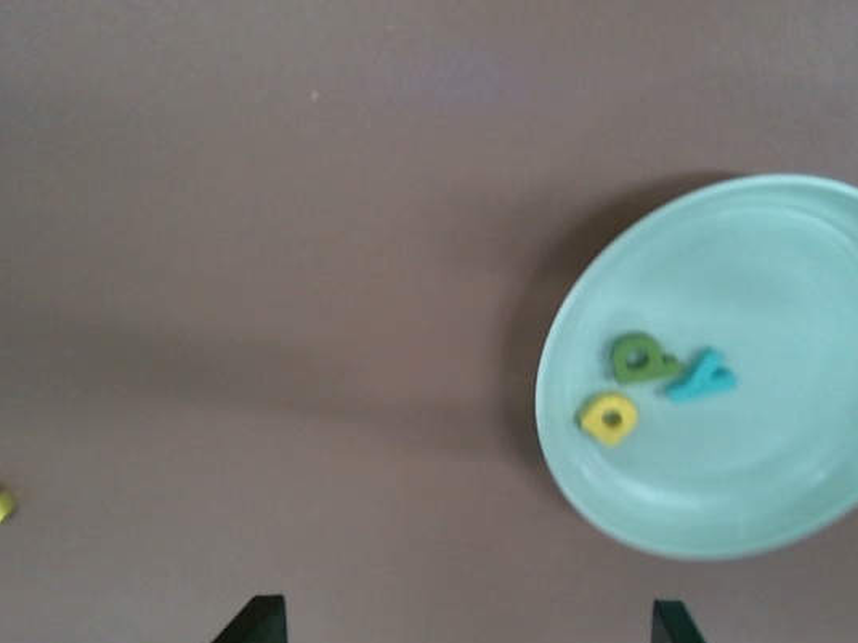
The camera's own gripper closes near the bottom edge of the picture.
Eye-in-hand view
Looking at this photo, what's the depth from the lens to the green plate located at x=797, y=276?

29.1cm.

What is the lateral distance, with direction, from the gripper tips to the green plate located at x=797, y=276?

Right: 14.5cm.

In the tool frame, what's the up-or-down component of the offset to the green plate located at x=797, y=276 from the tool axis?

Up: 9.6cm.

